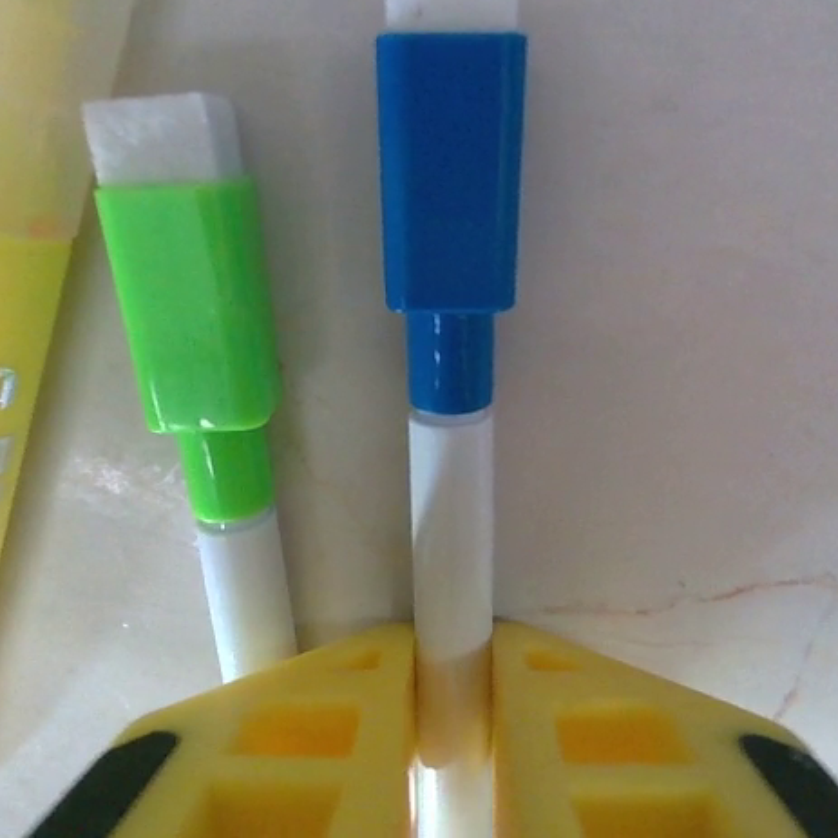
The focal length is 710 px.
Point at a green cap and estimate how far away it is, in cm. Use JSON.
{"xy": [185, 254], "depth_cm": 6.4}
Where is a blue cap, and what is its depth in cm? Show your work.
Location: (451, 87)
Opposite edges: (451, 33), (451, 413)
Size in the image = 413 - 33 = 380 px
True size ≈ 3.4 cm
Distance = focal length * true size / size in the image = 710 * 3.4 / 380 = 6.4 cm
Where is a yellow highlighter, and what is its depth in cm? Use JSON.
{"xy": [17, 46], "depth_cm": 6.2}
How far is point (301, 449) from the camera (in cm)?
8.1
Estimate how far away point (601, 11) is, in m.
0.066
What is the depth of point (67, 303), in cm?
7.5
